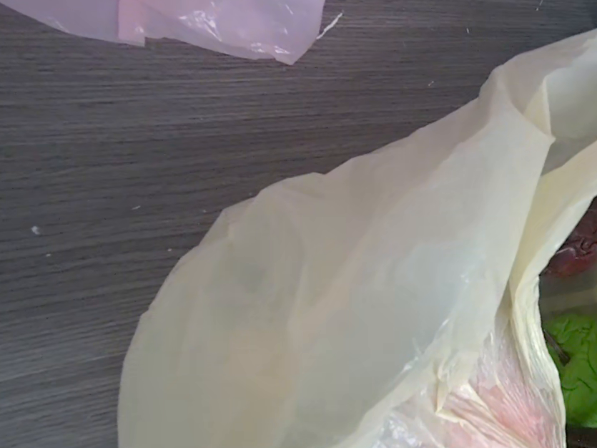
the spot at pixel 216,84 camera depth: 10.2 in
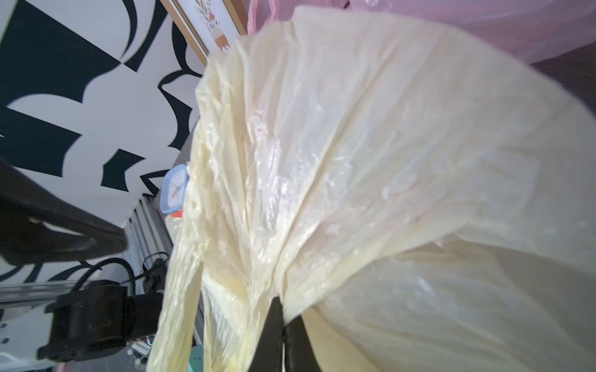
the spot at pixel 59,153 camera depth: 17.4 in
